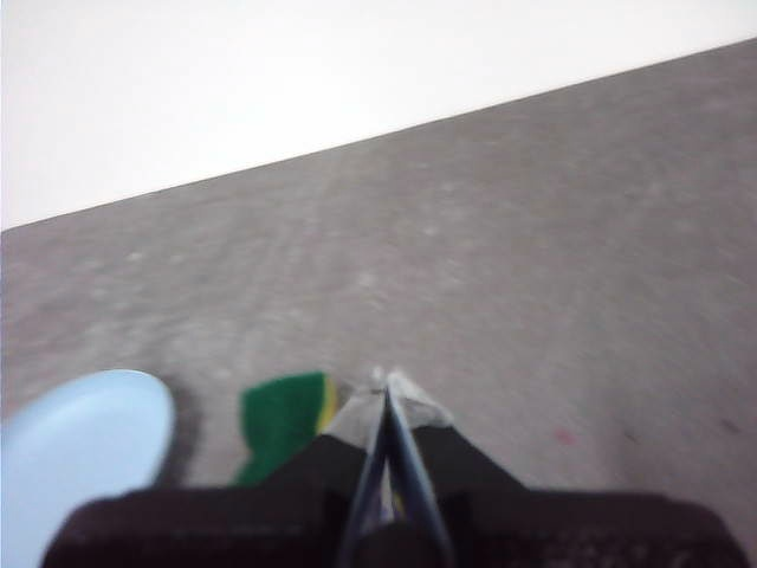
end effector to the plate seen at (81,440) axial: 26.0 cm.
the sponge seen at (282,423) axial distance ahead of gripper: 18.6 cm.
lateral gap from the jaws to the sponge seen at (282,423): Left: 7.1 cm.
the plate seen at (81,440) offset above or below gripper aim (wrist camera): Down: 21.7 cm.
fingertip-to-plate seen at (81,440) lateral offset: Left: 25.9 cm.
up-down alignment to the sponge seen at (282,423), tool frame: Down: 14.6 cm.
